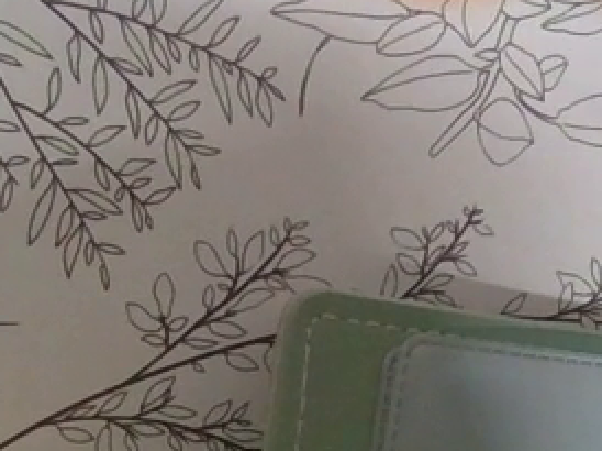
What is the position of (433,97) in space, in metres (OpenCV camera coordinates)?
(0.019, -0.018, 0.124)

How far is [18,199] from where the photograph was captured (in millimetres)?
113

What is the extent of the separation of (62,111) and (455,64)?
0.056 meters

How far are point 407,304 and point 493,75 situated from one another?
0.120ft

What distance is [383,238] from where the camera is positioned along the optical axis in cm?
12.1

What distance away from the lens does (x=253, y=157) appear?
4.67 inches

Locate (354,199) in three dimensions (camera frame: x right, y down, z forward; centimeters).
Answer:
(0.8, -0.4, 12.1)

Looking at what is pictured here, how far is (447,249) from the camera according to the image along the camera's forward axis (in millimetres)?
123

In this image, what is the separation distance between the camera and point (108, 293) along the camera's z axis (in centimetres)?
11.4

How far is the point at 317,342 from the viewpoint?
0.379 ft

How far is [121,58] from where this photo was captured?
0.116 metres

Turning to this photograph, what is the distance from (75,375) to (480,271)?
0.058 m

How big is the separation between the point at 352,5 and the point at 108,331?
5.7cm

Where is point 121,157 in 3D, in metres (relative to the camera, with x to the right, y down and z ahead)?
(-0.024, -0.009, 0.115)

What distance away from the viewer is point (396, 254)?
0.399ft

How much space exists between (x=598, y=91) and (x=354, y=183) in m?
0.041

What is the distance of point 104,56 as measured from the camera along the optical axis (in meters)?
0.116

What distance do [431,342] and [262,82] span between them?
0.141 ft
